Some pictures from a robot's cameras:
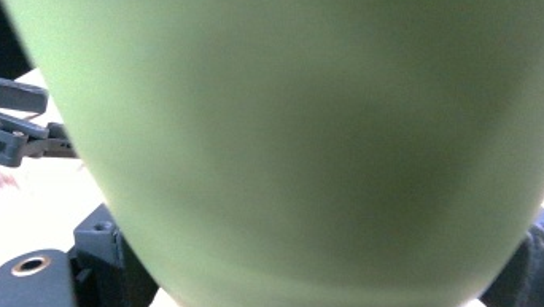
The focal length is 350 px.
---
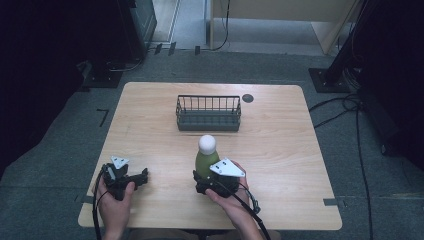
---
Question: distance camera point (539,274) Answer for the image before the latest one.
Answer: 0.069 m

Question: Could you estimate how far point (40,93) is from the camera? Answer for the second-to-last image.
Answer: 0.301 m

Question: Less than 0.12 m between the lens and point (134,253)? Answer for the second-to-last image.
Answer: Yes

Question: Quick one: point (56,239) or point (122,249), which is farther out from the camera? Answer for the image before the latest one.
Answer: Point (56,239)

